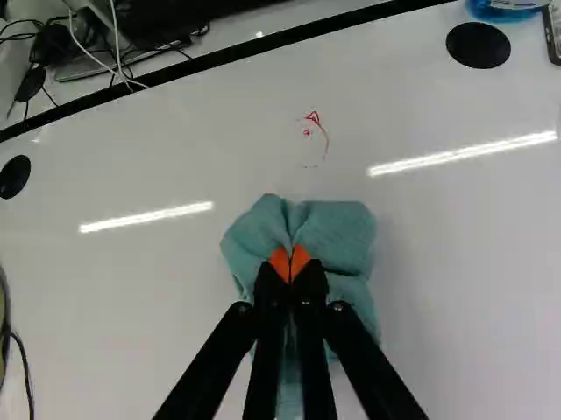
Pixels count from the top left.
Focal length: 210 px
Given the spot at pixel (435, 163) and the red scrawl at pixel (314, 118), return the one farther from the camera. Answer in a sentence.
Of the spot at pixel (435, 163) and the red scrawl at pixel (314, 118), the one with the larger depth is the red scrawl at pixel (314, 118).

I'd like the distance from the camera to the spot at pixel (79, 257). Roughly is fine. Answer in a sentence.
From the look of it, the spot at pixel (79, 257) is 318 mm from the camera.

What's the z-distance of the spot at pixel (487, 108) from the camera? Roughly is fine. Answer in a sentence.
From where the picture was taken, the spot at pixel (487, 108) is about 274 mm away.

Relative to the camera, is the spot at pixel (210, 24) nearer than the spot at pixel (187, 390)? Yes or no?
No.

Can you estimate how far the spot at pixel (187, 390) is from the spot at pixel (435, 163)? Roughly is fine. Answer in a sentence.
The direct distance between the spot at pixel (435, 163) and the spot at pixel (187, 390) works out to 328 mm.

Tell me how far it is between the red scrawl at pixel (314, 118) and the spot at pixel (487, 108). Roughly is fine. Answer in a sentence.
The distance of the red scrawl at pixel (314, 118) from the spot at pixel (487, 108) is about 232 mm.

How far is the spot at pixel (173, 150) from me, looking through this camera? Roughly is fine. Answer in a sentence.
The spot at pixel (173, 150) is at a depth of 335 mm.

